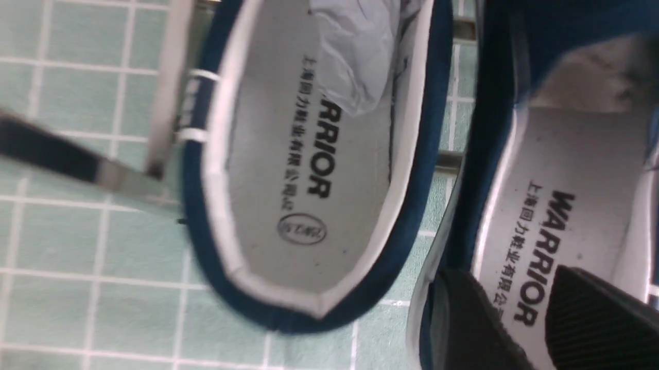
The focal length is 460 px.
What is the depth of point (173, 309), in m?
0.257
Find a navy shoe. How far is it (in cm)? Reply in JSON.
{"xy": [307, 176], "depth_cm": 17.2}
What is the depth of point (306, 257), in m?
0.164
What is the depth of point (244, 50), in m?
0.134
